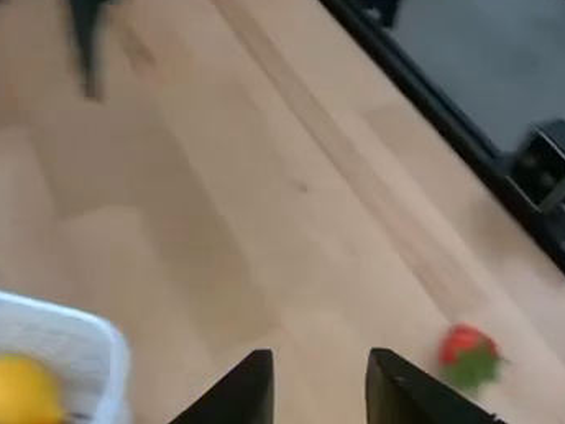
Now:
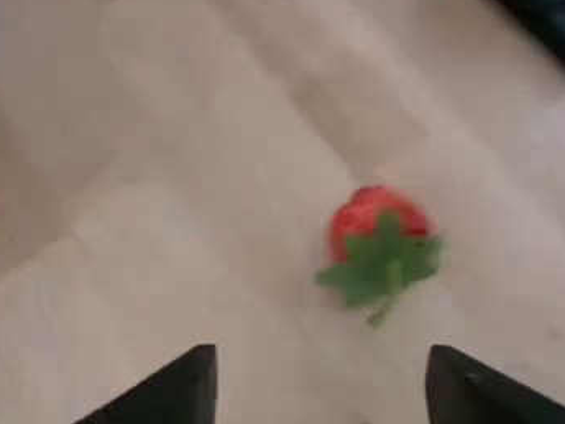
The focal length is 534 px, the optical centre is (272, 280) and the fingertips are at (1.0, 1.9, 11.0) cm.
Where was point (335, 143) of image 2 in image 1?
[437, 301]
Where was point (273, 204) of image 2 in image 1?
[403, 327]
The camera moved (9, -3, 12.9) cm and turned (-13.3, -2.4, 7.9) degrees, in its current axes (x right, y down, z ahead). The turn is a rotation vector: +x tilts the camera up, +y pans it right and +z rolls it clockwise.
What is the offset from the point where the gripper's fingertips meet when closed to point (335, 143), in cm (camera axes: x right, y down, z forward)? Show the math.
Match in image 1: (437, 301)
Lens distortion: small
Corrected for the turn = (437, 301) rotated by (13.3, 2.4, -7.9) degrees = (459, 150)
Disparity in x = 459 − 335 = 124 px
Pixels from centre = 459 − 272 = 187 px
Depth = (focal length × move right − pixels from centre × move ahead) ÷ disparity = (534 × 9 − 187 × 12.9) ÷ 124 = (4806 − 2412.3) ÷ 124 = 2393.7 ÷ 124 = 19.3 cm
Right of the camera = (x − centre x) × depth ÷ focal length = (335 − 272) × 19.3 ÷ 534 = 2.3 cm
Down from the camera = (y − centre y) × depth ÷ focal length = (143 − 280) × 19.3 ÷ 534 = -5.0 cm
Offset = (right, down, depth) − fingertips = (2.3, -5.0, 19.3) − (1.0, 1.9, 11.0) = (1.3, -6.9, 8.3) cm
Between the fingers? no
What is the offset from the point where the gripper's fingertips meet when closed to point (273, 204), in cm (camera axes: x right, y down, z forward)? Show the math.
Match in image 1: (403, 327)
Lens distortion: small
Corrected for the turn = (403, 327) rotated by (13.3, 2.4, -7.9) degrees = (425, 182)
Disparity in x = 425 − 273 = 152 px
Pixels from centre = 425 − 272 = 153 px
Depth = (focal length × move right − pixels from centre × move ahead) ÷ disparity = (534 × 9 − 153 × 12.9) ÷ 152 = (4806 − 1973.7) ÷ 152 = 2832.3 ÷ 152 = 18.6 cm
Right of the camera = (x − centre x) × depth ÷ focal length = (273 − 272) × 18.6 ÷ 534 = 0.0 cm
Down from the camera = (y − centre y) × depth ÷ focal length = (204 − 280) × 18.6 ÷ 534 = -2.6 cm
Offset = (right, down, depth) − fingertips = (0.0, -2.6, 18.6) − (1.0, 1.9, 11.0) = (-1.0, -4.5, 7.6) cm
Between the fingers? no
